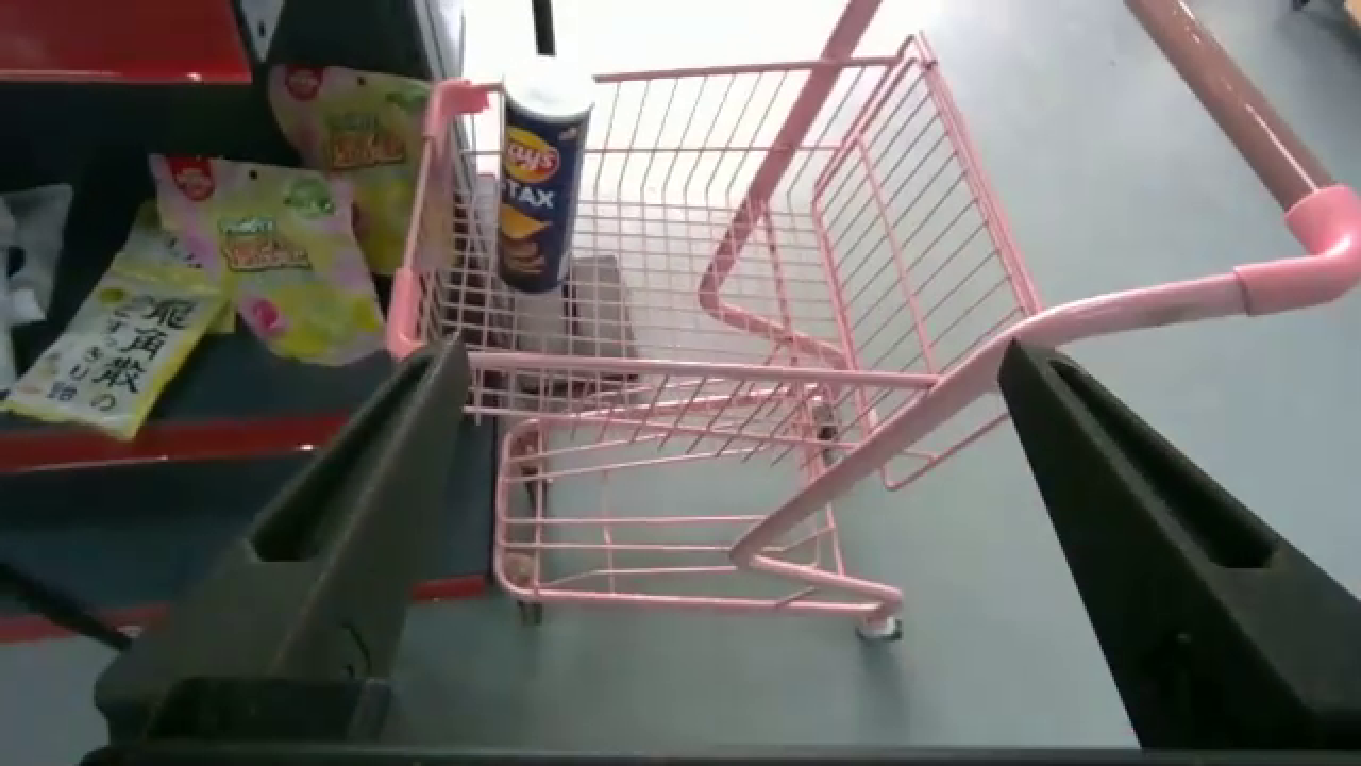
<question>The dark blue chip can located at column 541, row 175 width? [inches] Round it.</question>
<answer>It measures about 2in.</answer>
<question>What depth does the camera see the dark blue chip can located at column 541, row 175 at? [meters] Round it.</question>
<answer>I'd say 0.54m.</answer>
